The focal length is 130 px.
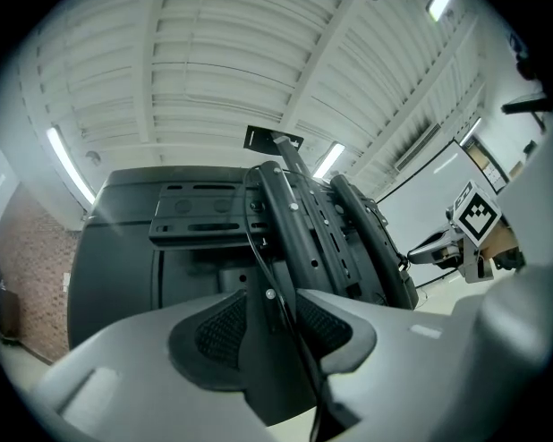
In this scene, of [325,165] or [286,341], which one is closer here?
[286,341]

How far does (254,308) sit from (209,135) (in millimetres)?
1755

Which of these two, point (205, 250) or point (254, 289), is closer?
point (254, 289)

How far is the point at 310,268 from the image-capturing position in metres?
0.16

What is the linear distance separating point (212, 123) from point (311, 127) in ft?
3.98

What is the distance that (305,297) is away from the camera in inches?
3.54

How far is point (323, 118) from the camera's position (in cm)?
145.3

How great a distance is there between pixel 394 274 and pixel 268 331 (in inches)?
10.70

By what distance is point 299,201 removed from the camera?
30.3 centimetres

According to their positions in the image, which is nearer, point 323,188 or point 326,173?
point 323,188

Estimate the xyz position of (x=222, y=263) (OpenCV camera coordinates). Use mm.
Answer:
(-109, 85, 252)

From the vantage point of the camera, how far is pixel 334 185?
359 mm

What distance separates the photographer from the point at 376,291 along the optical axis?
12.84 inches

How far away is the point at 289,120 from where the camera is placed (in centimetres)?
125.3

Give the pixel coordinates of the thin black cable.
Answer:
(254,250)

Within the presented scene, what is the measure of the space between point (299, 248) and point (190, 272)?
20.8 centimetres

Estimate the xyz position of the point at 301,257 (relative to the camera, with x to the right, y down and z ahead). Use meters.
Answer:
(0.033, 0.048, 0.174)

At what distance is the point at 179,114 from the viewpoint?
995 mm
